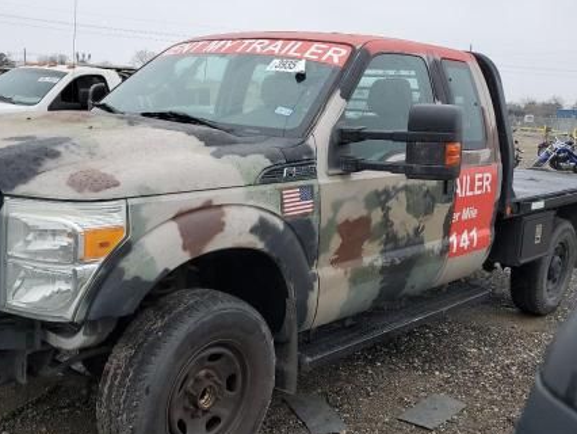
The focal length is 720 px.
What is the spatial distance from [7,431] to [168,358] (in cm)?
125

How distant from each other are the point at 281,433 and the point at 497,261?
253 centimetres

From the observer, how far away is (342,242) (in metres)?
3.67

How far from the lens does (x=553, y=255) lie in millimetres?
6157

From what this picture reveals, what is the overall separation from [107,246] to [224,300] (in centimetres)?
67

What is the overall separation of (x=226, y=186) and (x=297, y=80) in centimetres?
99

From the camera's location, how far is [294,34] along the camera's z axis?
4.24 m

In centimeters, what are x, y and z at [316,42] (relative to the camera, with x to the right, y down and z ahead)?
(15, -94, 398)

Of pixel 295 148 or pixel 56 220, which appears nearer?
pixel 56 220

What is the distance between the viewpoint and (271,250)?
3.24m

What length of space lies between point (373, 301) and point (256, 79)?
1370 millimetres

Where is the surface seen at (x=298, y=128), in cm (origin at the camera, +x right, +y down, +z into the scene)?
(5, -43, 355)

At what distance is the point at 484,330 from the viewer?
576cm

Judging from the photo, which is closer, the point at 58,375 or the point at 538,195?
the point at 58,375

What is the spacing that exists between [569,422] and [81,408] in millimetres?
3018

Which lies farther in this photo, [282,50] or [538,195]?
[538,195]

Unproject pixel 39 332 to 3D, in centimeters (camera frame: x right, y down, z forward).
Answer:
(-97, 45, 275)

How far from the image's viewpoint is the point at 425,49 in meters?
4.48

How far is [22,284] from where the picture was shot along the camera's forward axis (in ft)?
8.40

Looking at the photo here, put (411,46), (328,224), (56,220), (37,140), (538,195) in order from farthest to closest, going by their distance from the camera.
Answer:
(538,195)
(411,46)
(328,224)
(37,140)
(56,220)

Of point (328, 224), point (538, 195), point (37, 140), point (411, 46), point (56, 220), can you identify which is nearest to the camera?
point (56, 220)

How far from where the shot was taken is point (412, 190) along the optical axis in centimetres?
411

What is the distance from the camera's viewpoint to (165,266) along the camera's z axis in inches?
109
